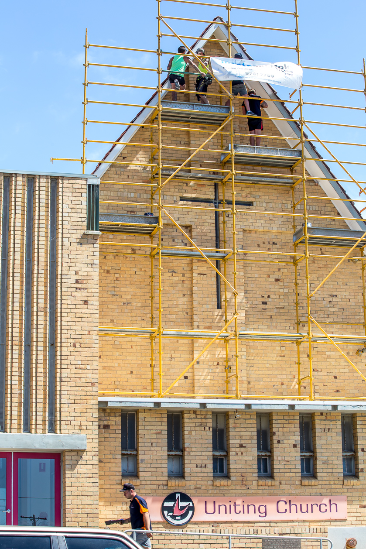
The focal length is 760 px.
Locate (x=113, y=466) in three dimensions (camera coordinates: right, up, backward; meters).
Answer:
(-1.37, -3.79, -14.94)

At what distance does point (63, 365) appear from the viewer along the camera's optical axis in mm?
13891

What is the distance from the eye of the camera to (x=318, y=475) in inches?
635

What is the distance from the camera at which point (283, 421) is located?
16203mm

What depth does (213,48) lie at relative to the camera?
1878 centimetres

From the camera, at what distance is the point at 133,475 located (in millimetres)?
15320

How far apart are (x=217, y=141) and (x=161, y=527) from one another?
29.9ft

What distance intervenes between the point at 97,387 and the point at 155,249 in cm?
402

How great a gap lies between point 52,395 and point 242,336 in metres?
5.00

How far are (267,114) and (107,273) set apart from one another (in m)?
5.94

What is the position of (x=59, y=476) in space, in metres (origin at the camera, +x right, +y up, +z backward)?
(-2.23, -3.66, -13.72)

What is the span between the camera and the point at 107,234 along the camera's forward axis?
17.2 m

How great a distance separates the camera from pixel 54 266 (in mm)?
14414

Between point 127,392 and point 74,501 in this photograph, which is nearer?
point 74,501

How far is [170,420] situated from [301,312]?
4.28 metres

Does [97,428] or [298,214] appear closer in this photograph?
[97,428]

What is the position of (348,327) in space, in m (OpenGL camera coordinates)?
(4.01, -1.27, -18.31)

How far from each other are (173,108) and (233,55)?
2.32m

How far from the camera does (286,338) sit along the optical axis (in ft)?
57.3

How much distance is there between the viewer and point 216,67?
17422 mm

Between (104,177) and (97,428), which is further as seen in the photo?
(104,177)
